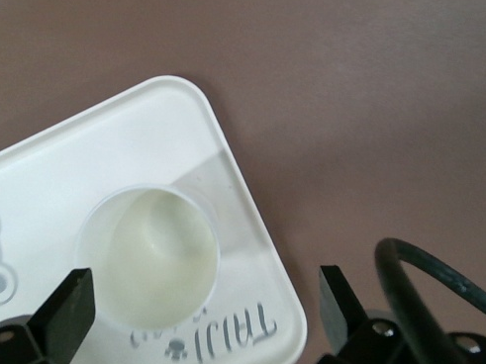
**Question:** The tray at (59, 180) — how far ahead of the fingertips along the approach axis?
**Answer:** 0.127 meters

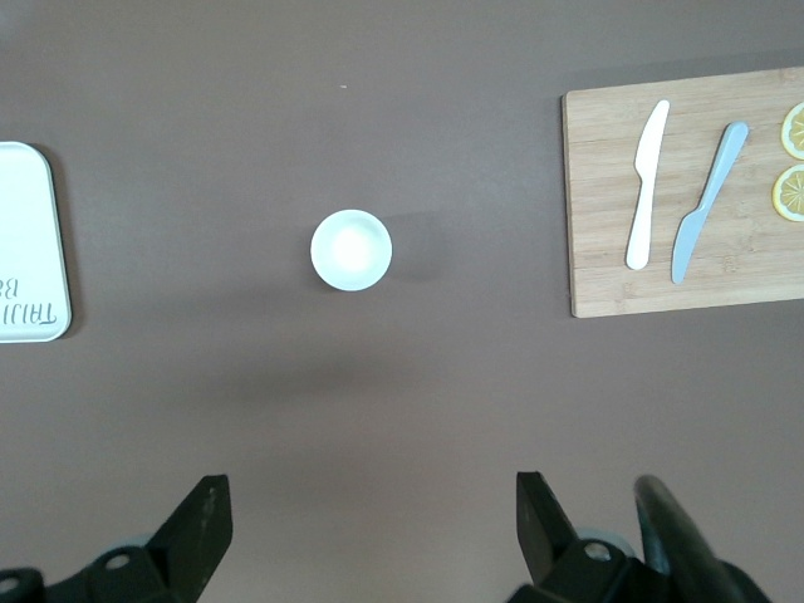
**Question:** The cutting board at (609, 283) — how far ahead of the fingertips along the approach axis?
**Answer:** 0.366 meters

